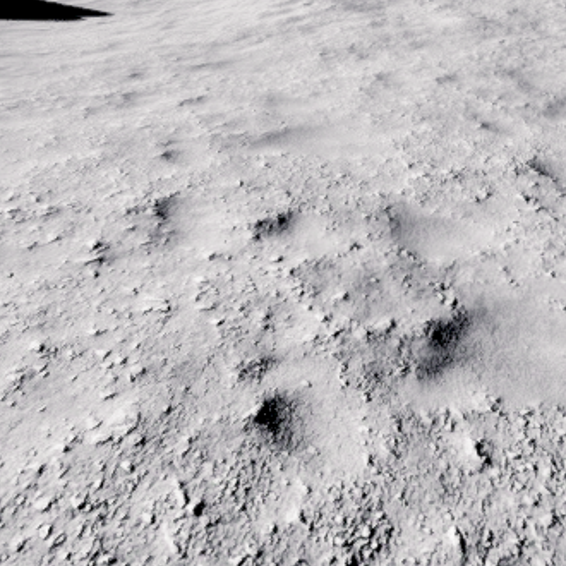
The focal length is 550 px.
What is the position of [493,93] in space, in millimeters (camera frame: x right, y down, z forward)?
(3180, -2815, 8513)

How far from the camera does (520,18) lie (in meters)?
12.9

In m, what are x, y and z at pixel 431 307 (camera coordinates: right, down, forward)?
(1.08, 0.20, 3.95)

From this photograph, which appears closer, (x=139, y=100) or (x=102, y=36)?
(x=139, y=100)

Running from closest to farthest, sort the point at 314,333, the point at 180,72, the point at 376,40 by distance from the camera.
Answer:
1. the point at 314,333
2. the point at 180,72
3. the point at 376,40

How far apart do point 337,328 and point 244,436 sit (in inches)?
44.7

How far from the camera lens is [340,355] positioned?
343cm

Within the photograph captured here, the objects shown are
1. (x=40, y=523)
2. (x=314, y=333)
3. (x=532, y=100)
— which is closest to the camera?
(x=40, y=523)

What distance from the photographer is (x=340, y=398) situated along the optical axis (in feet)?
10.2

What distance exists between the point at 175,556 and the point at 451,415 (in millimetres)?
1669

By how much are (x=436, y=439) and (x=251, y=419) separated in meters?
1.01

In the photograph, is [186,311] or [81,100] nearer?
[186,311]

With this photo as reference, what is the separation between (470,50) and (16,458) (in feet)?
35.8

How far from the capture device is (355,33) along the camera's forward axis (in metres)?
12.1

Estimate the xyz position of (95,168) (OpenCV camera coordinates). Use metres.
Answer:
(-1.96, -1.16, 5.93)

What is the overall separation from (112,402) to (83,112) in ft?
19.4

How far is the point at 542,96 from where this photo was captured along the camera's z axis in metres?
8.36

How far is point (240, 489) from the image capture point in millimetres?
2540

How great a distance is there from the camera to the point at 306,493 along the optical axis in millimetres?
2541

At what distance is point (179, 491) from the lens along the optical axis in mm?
2520

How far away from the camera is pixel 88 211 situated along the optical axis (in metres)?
5.05

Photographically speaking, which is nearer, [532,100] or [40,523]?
[40,523]

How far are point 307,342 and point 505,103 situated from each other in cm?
623
